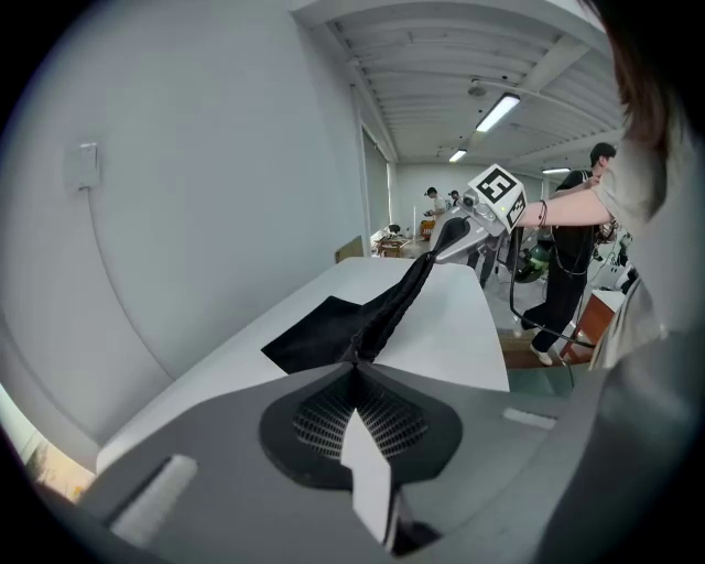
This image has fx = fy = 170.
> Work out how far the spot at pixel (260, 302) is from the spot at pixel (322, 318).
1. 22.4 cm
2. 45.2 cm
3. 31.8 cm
3.
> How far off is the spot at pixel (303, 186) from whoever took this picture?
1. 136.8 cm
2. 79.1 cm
2.
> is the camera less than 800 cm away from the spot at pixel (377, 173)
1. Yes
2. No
1.
